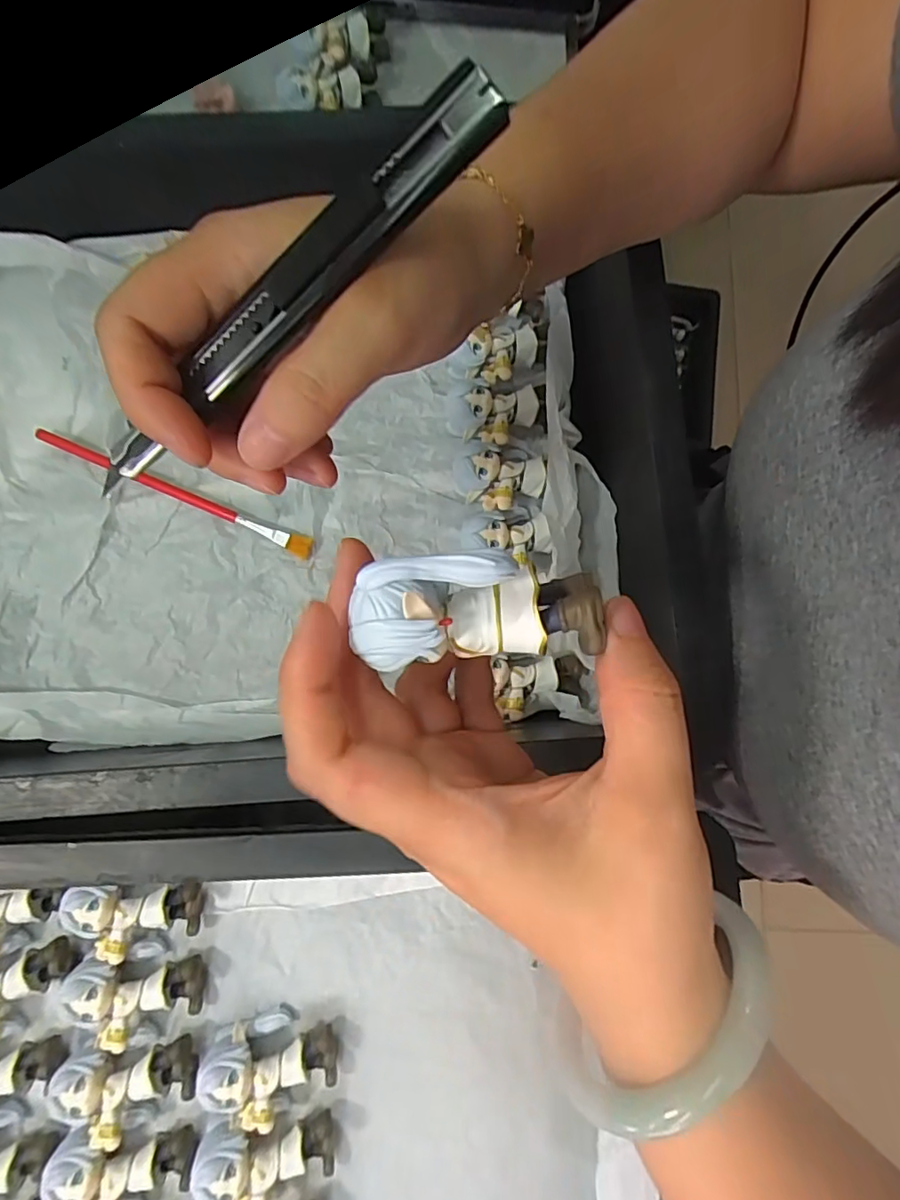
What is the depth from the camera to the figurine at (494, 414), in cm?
31.8
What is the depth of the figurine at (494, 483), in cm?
31.3
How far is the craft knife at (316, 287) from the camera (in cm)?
14.4
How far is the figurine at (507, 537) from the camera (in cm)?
30.7
